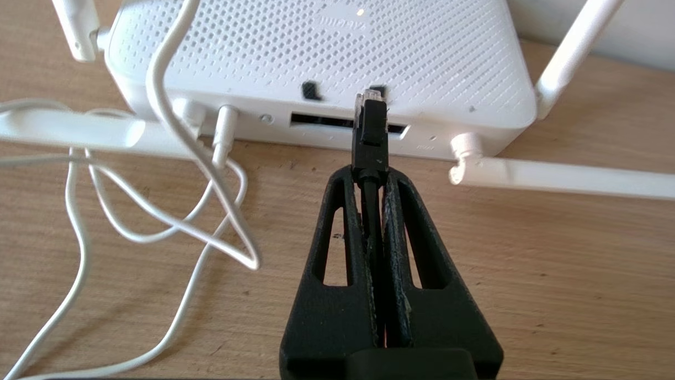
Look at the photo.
- the point at column 670, row 328 depth estimate: 0.171 m
- the table located at column 565, row 244 depth: 0.184 m
- nearer to lens (the point at column 369, row 345 / the point at column 44, row 205): the point at column 369, row 345
- the point at column 375, row 26 depth value: 0.182 m
- the point at column 540, row 13 depth (from camera): 0.242 m
- measured depth of the point at column 92, row 256: 0.144 m
- measured depth of the point at column 401, row 316: 0.074 m
